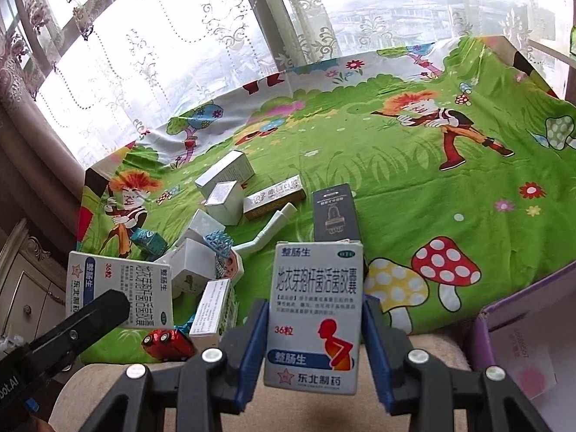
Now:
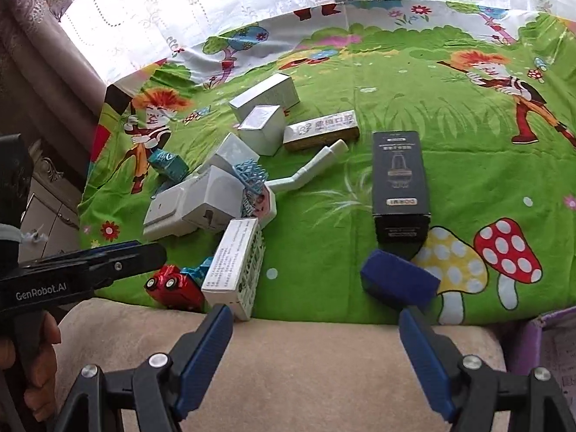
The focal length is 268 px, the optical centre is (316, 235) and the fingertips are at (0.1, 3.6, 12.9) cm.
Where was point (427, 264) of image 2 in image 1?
[372, 290]
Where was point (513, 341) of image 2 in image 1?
[470, 338]
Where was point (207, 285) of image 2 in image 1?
[193, 332]
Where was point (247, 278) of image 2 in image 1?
[225, 325]
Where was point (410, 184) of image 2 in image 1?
[344, 228]
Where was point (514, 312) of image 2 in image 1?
[459, 312]
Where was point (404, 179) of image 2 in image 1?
[339, 225]
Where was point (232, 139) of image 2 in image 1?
[201, 215]
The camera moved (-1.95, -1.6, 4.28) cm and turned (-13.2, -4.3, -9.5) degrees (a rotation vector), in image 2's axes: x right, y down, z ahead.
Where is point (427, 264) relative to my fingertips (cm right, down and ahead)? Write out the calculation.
Match in image 1: (372, 290)
Lens distortion: too large to triangulate
Estimated depth: about 18.0 cm
Right of the camera: about 8.0 cm
Down from the camera: about 2.1 cm
Offset = (right, down, depth) - fingertips = (8.0, 2.1, 18.0) - (0.1, 3.6, 12.9) = (7.9, -1.5, 5.1) cm
Between the fingers? no
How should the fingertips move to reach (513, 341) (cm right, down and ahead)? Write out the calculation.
Match in image 1: (470, 338)
Lens distortion: too large to triangulate
Estimated depth: about 15.1 cm
Right of the camera: about 15.0 cm
Down from the camera: about 8.1 cm
Offset = (right, down, depth) - fingertips = (15.0, 8.1, 15.1) - (0.1, 3.6, 12.9) = (14.9, 4.5, 2.2) cm
Between the fingers? no
